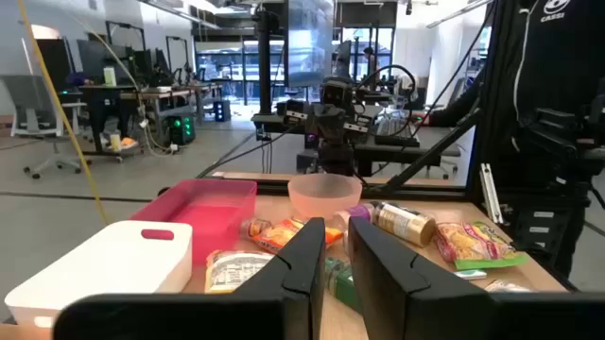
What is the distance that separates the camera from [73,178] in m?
3.41

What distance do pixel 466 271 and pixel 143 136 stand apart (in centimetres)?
492.7

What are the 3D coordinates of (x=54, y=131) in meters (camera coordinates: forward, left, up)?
(3.582, 2.964, 0.493)

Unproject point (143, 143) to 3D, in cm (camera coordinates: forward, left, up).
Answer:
(452.8, 240.4, 45.1)

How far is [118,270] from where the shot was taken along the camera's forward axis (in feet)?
1.43

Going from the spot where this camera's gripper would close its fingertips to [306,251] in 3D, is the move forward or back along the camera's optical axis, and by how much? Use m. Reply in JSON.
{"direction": "back", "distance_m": 0.033}

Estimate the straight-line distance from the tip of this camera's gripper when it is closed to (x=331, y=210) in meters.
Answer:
0.56

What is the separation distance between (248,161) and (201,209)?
3201 mm

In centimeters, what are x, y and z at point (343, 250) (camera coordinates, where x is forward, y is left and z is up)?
(56.3, -7.1, -14.2)

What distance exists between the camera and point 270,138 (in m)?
1.31

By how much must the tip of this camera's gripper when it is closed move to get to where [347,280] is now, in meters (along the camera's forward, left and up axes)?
(0.314, -0.049, -0.130)

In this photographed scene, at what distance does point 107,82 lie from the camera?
12.497 feet

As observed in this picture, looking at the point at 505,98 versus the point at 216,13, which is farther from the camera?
the point at 216,13

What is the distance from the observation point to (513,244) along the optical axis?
570 millimetres

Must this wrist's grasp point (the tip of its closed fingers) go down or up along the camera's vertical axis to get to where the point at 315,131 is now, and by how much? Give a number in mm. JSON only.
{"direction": "up", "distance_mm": 101}

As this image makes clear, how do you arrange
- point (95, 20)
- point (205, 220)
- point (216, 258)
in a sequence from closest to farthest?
point (216, 258) < point (205, 220) < point (95, 20)

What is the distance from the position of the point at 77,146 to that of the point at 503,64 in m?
1.40

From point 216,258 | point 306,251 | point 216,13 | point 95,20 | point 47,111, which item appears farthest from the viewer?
point 216,13

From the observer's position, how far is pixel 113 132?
4193 mm

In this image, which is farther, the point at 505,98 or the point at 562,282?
the point at 505,98

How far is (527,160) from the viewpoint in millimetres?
767

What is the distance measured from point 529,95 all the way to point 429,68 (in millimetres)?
4749

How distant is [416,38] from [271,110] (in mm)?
4458

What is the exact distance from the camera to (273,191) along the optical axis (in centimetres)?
82.9

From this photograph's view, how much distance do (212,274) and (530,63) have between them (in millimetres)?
807

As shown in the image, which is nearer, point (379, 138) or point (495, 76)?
point (495, 76)
